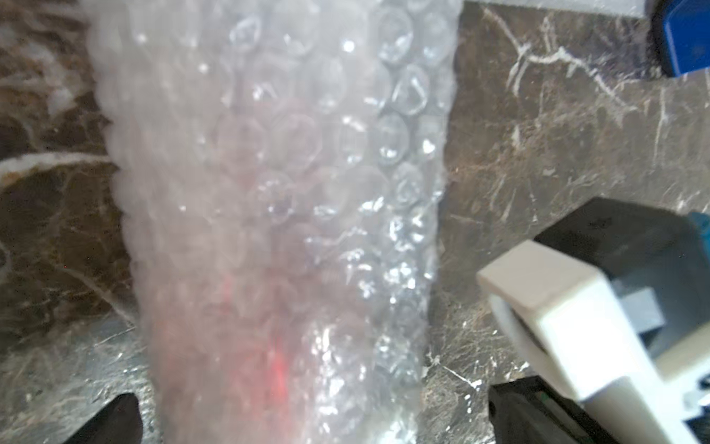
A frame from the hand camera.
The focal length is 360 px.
ok so point (x=591, y=2) and point (x=108, y=312), which one is further away from the camera in this shot

point (x=591, y=2)

Find the distance between point (x=84, y=10) and the camera. Measure in inches.

roughly 3.9 inches

What's the additional depth of point (x=706, y=58) compared with point (x=88, y=142) in inches?

roughly 9.0 inches

How far away from the viewer does point (x=19, y=256) sit in inches?

roughly 3.8 inches

Can you tell how far point (x=66, y=430) is from the camera in inches?

roughly 4.4 inches

Distance from point (x=88, y=142) to point (x=84, y=10) in inches?

roughly 1.5 inches

